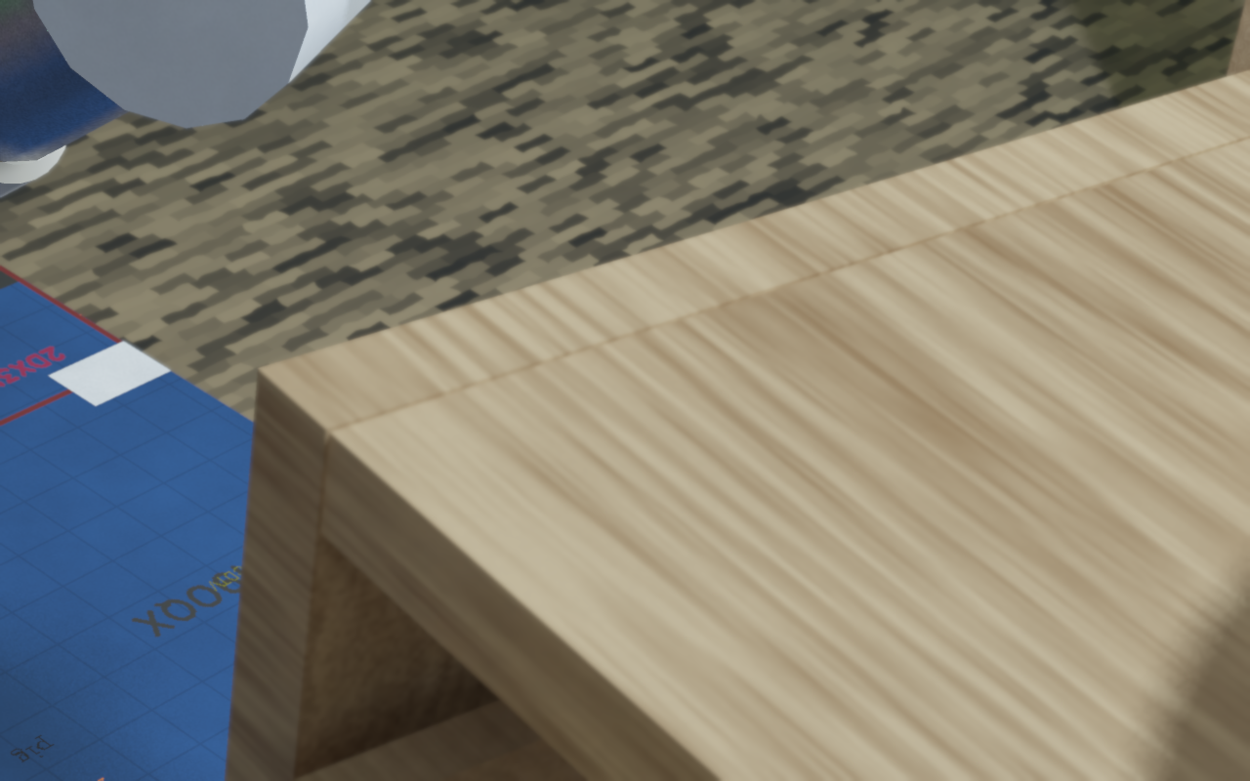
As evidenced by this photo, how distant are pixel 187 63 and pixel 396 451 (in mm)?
281

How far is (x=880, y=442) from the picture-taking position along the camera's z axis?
0.358 metres

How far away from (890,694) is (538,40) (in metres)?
2.614

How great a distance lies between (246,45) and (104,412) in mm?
515

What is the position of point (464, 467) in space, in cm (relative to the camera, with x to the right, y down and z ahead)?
(-1.7, 0.8, 34.4)

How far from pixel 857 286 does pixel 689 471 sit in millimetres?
47

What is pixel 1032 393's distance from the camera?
37.0 centimetres

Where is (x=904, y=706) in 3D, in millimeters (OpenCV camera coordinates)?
(27, 31, 320)

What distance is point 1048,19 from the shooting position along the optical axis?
308.1 centimetres

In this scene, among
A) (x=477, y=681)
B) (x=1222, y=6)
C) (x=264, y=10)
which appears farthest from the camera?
(x=1222, y=6)

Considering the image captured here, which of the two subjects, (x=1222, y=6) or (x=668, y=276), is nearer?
(x=668, y=276)

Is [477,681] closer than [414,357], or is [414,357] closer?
[414,357]

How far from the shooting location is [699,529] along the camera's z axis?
340 mm

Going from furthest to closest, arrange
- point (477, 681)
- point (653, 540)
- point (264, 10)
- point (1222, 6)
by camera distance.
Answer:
point (1222, 6) > point (264, 10) > point (477, 681) > point (653, 540)

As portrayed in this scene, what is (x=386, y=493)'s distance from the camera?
341 mm

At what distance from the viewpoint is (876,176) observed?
278.3cm

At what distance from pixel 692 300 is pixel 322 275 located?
2174 mm

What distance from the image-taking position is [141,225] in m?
2.564

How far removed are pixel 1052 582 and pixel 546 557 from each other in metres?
0.053

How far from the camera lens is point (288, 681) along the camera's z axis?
36.6 cm

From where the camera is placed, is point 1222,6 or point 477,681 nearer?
point 477,681

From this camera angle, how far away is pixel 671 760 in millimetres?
313

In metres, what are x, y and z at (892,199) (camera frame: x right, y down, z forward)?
(0.033, -0.023, 0.403)
